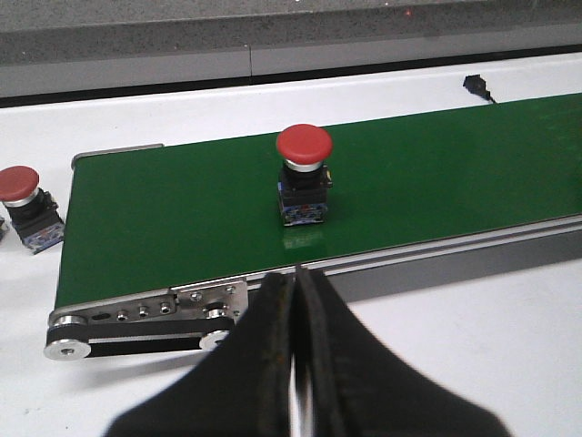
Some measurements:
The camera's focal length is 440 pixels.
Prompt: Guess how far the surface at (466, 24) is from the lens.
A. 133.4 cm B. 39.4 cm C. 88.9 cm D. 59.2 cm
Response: D

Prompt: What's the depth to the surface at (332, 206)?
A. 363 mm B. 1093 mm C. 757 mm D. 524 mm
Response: A

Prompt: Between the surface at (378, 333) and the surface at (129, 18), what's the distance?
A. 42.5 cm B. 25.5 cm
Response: A

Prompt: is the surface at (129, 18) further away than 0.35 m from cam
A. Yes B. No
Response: A

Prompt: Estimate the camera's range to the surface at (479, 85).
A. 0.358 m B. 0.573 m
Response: B

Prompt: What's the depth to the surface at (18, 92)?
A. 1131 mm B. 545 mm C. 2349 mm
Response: B

